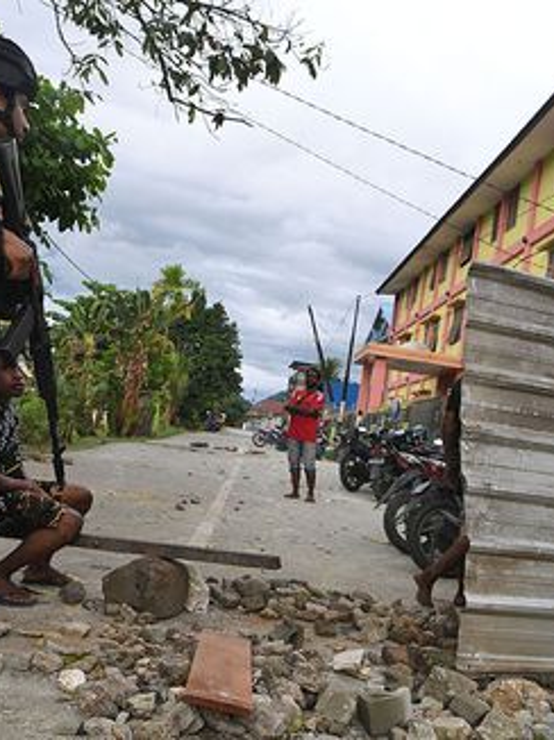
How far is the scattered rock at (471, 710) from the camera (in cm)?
314.3
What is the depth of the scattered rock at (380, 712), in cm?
290.8
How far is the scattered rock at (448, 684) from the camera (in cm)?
333.6
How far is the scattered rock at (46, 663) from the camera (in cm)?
308.5
